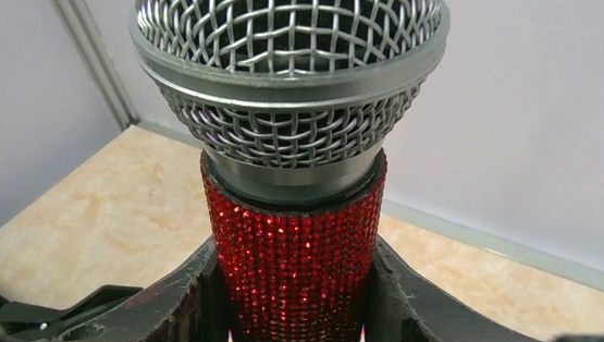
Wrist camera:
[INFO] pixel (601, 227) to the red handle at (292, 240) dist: 464 mm
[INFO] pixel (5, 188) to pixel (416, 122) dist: 596 mm
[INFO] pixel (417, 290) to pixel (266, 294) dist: 34 mm
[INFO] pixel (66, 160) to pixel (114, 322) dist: 769 mm
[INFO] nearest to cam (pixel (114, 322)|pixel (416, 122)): pixel (114, 322)
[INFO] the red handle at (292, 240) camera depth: 93 mm
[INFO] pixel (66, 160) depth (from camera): 765 mm
